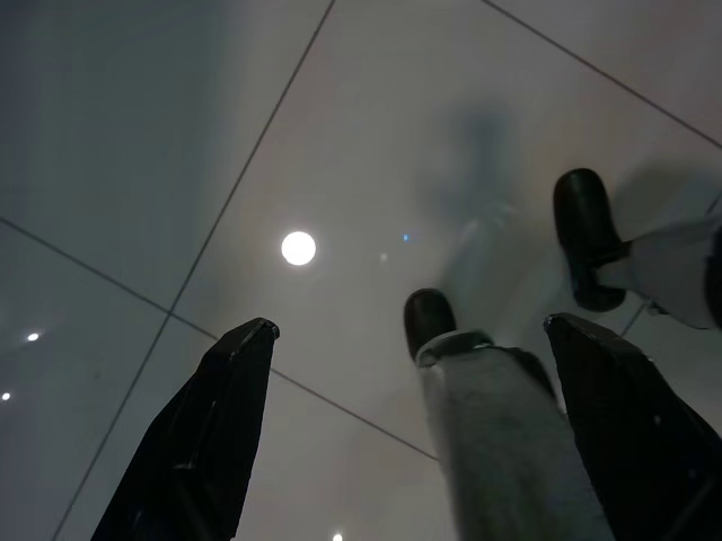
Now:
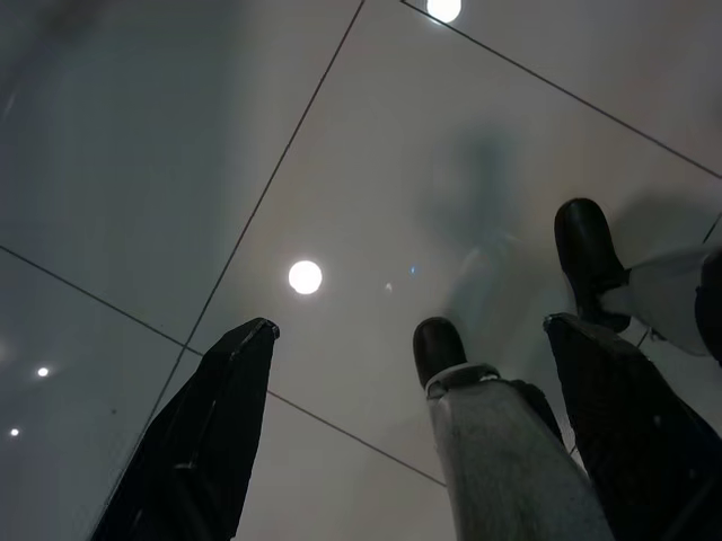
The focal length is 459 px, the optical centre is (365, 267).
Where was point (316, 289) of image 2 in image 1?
[309, 260]
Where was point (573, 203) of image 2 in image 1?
[573, 174]
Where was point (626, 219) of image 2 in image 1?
[628, 189]
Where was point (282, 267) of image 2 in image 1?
[274, 238]
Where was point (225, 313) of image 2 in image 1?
[212, 282]
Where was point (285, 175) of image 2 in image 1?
[275, 138]
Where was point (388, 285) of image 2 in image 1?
[383, 256]
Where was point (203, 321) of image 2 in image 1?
[190, 289]
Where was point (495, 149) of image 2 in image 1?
[495, 115]
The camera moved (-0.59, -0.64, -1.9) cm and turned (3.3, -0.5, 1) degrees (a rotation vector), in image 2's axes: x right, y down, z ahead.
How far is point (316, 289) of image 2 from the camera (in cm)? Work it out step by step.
Same point in image 1: (309, 260)
Lens distortion: small
Without the rotation = (309, 260) rotated by (-3.3, 0.5, -1) degrees = (313, 287)
Disparity in x = 313 − 316 = -3 px, too small to triangulate
Depth by eye ≈ 68.9 cm
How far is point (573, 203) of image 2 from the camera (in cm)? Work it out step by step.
Same point in image 1: (573, 174)
Lens distortion: small
Without the rotation = (573, 174) rotated by (-3.3, 0.5, -1) degrees = (574, 197)
Disparity in y = 197 − 203 = -6 px, too small to triangulate
Depth by eye ≈ 65.1 cm
